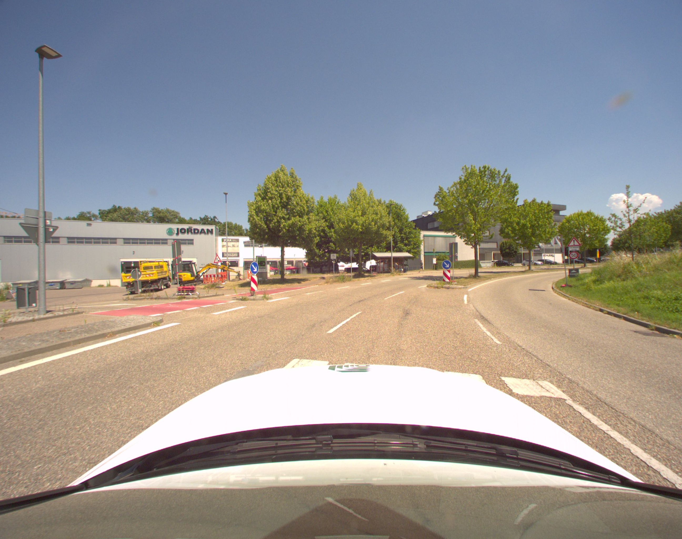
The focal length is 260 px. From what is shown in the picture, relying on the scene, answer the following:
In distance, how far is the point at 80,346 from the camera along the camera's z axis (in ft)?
16.5

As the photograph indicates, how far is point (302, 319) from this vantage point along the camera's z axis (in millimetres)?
7336

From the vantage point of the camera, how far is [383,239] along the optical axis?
24596 millimetres

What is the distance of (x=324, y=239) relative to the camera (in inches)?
1297

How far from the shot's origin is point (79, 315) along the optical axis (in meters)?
8.25

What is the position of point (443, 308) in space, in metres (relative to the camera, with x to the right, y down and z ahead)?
(3.57, 1.45, 9.29)

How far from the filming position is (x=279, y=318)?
761 cm

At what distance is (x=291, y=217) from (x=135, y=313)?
14799 mm

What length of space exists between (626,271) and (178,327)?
1813 centimetres

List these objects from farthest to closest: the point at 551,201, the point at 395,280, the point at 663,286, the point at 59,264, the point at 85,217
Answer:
the point at 85,217, the point at 59,264, the point at 551,201, the point at 395,280, the point at 663,286

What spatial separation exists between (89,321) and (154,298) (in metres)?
7.35

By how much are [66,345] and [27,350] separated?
493mm

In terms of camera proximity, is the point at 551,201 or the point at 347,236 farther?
the point at 551,201

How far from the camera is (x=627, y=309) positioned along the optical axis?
7623 millimetres

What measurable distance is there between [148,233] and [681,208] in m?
95.5

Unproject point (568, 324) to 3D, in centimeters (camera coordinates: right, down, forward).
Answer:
(590, 148, 677)

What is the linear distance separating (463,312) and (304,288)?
1217cm

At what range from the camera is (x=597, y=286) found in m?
12.0

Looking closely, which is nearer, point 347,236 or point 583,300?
point 583,300

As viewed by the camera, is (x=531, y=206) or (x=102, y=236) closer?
(x=531, y=206)

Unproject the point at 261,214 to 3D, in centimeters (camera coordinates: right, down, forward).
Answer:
(-671, -420, 2031)

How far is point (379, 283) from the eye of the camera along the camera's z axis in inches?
792

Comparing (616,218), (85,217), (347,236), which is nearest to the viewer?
(616,218)
